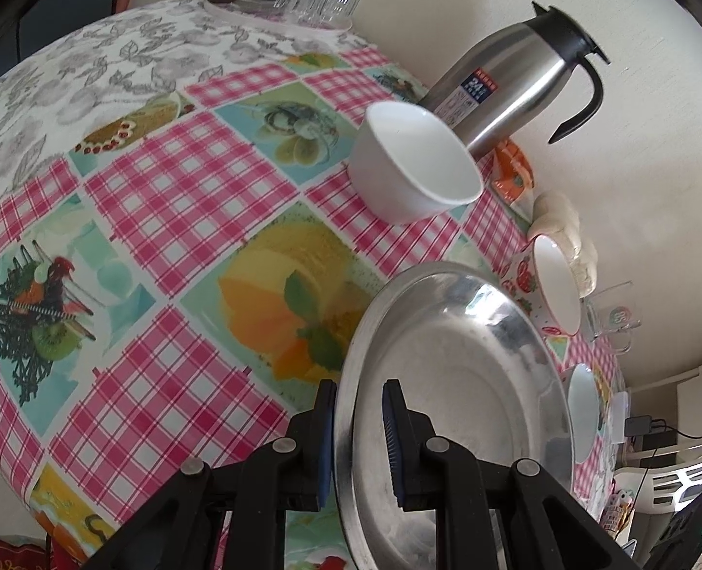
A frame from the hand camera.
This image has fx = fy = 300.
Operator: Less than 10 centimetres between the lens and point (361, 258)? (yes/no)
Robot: No.
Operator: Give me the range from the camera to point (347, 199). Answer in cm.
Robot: 24.2
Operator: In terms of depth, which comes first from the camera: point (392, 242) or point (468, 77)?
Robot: point (392, 242)
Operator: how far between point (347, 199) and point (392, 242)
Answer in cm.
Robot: 5.2
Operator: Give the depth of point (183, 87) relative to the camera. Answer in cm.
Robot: 20.7
